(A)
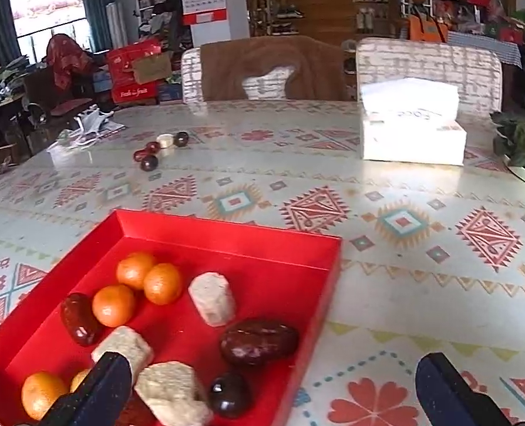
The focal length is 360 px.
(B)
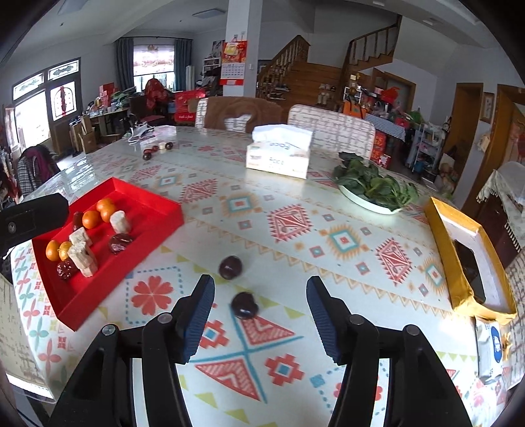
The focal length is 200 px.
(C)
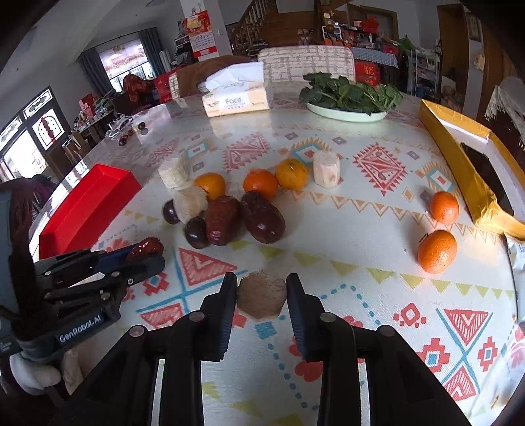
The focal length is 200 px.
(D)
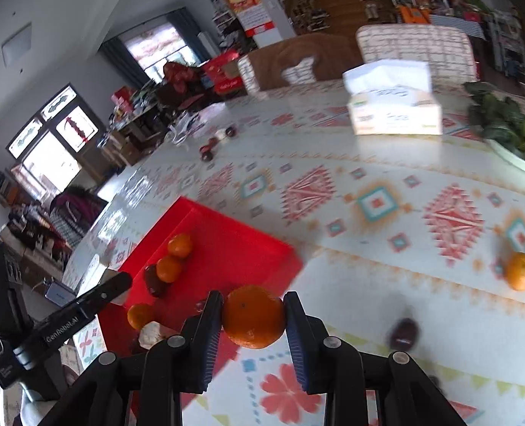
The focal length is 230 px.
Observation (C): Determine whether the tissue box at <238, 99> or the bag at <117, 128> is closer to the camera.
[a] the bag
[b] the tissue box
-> b
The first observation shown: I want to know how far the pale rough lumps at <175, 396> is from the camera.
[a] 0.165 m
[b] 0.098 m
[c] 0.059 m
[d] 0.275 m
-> a
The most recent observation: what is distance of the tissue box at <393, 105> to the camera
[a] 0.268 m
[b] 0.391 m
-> a
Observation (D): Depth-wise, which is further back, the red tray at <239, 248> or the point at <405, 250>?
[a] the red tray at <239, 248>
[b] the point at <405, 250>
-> a
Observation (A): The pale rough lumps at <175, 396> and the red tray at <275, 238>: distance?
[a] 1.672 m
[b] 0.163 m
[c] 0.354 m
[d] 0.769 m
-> b
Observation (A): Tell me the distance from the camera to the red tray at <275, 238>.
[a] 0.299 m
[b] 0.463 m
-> a
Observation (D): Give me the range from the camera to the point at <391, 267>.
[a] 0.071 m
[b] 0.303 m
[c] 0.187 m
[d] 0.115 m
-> c
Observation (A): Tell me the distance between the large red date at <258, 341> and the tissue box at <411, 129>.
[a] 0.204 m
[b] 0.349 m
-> b
